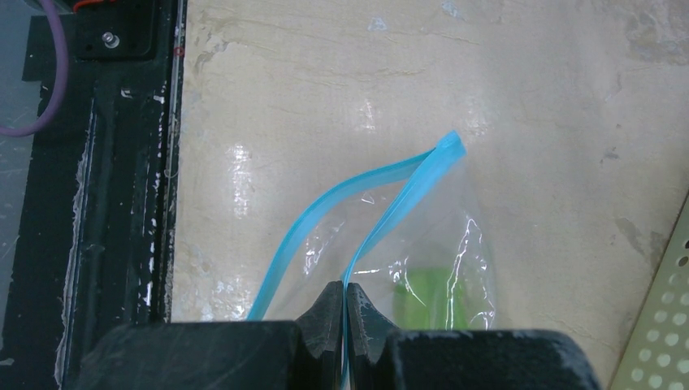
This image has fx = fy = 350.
<question>For this image, determine the depth of the spot at (x=51, y=282). A rough figure will do.</question>
<answer>Around 28 centimeters</answer>
<question>Tell me how far it is between the spot at (x=51, y=282) and the spot at (x=2, y=210). A rough figure will do.</question>
<answer>Around 8 centimeters</answer>
<question>Estimate the distance between the camera and the spot at (x=323, y=125). A rough figure will do.</question>
<answer>Around 31 centimeters</answer>
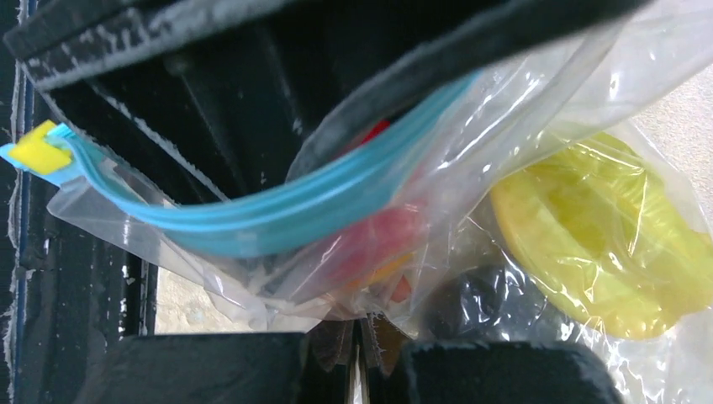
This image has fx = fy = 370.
<question>For this image, determine the depth of the spot at (x=530, y=129). A rough figure will do.</question>
<answer>Around 17 centimeters</answer>
<question>Tell me how far it is between the spot at (x=192, y=115) and the spot at (x=530, y=129). A rough figure will do.</question>
<answer>Around 15 centimeters</answer>
<question>Estimate the distance between the camera and the spot at (x=583, y=283). A rough figure will do.</question>
<answer>Around 15 centimeters</answer>
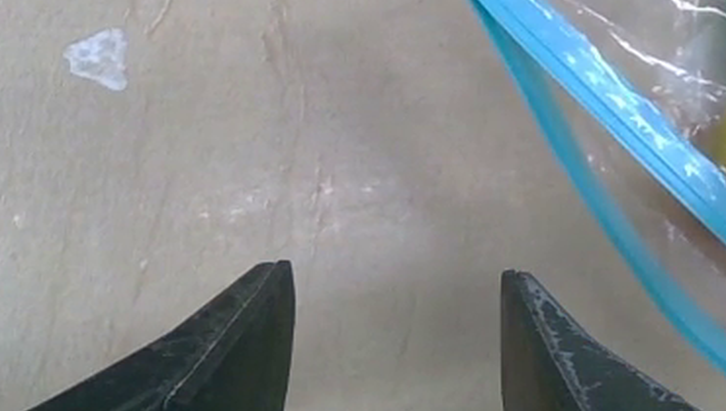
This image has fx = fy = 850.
<question>For this image, determine the depth of the spot at (x=6, y=143). A rough figure will do.</question>
<answer>Around 23 centimeters</answer>
<question>Tell me how far it is between the spot at (x=631, y=280) and the spot at (x=552, y=325). A rough figure will do.</question>
<answer>Around 17 centimeters</answer>
<question>Estimate the distance between the camera and the spot at (x=511, y=0). A rough figure will do.</question>
<answer>Around 20 centimeters</answer>
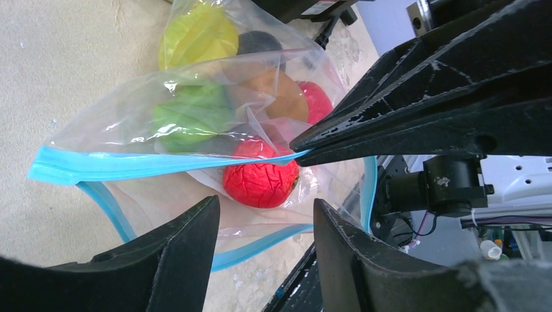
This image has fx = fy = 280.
<question>For this image, determine the depth of the spot at (x=534, y=153). A rough figure will do.</question>
<answer>Around 9 centimeters</answer>
<question>Tell me how far it is between the spot at (x=297, y=247) and the spot at (x=159, y=138). A rough figure will do.</question>
<answer>Around 20 centimeters</answer>
<question>Estimate the distance between the camera and the spot at (x=449, y=221). A rough figure will do.</question>
<answer>Around 66 centimeters</answer>
